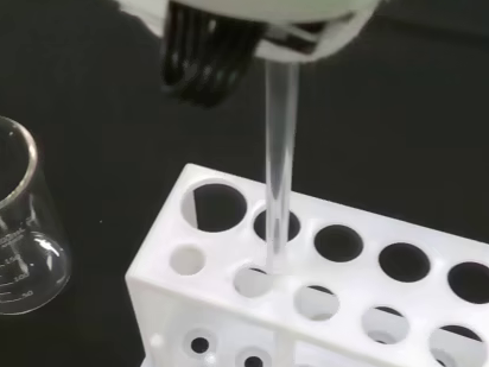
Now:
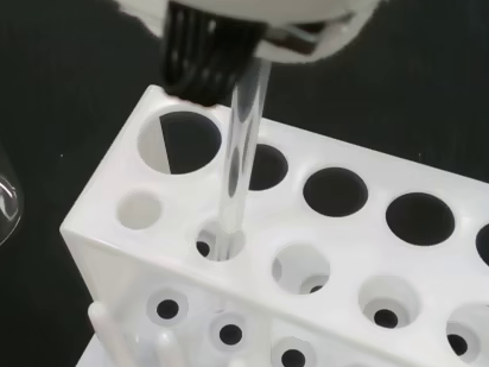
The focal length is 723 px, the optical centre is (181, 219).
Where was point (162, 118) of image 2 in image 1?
[195, 190]
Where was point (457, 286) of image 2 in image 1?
[435, 312]
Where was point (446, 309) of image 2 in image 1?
[428, 329]
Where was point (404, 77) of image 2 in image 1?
[382, 152]
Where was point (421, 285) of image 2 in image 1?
[408, 312]
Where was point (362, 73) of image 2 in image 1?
[348, 148]
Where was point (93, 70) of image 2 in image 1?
[123, 149]
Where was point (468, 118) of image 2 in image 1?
[436, 184]
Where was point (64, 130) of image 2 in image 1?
[102, 199]
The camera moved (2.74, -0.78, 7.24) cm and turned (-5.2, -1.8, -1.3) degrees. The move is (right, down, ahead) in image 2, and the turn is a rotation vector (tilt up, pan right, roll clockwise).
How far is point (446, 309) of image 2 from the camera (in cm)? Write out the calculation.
In image 1: (428, 329)
Lens distortion: small
With the camera's turn undone = (428, 329) rotated by (5.2, 1.8, 1.3) degrees = (449, 269)
Disparity in y = 269 − 309 = -40 px
Pixels from centre = 269 − 219 = 50 px
Depth = (focal length × move down − pixels from centre × move ahead) ÷ disparity = (723 × (-0.78) − 50 × 7.24) ÷ (-40) = (-563.94 − 362) ÷ (-40) = -925.94 ÷ (-40) = 23.1 cm
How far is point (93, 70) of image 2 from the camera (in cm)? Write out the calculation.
In image 1: (123, 149)
Lens distortion: small
With the camera's turn undone = (123, 149) rotated by (5.2, 1.8, 1.3) degrees = (148, 81)
Disparity in x = 148 − 93 = 55 px
Pixels from centre = 148 − 181 = -33 px
Depth = (focal length × move right − pixels from centre × move ahead) ÷ disparity = (723 × 2.74 − (-33) × 7.24) ÷ 55 = (1981.02 − (-238.92)) ÷ 55 = 2219.94 ÷ 55 = 40.4 cm
